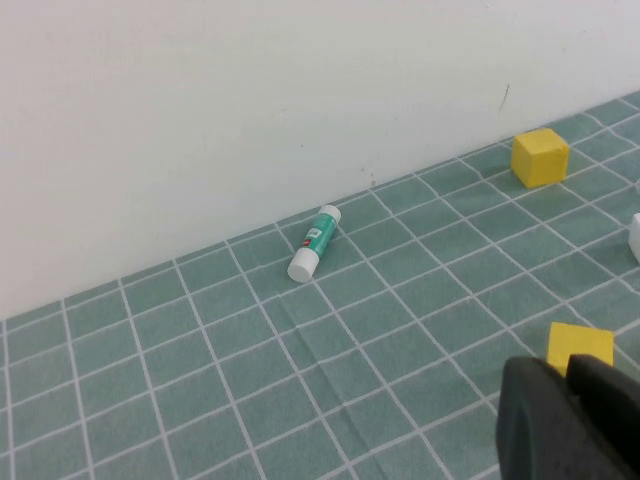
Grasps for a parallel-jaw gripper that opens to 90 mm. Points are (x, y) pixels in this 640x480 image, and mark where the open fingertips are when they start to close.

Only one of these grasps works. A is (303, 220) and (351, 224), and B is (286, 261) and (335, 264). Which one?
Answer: B

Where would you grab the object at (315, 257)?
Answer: [[286, 257], [338, 260]]

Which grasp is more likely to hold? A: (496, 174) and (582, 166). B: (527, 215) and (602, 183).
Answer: A

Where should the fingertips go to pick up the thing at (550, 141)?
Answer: [[503, 178], [574, 162]]

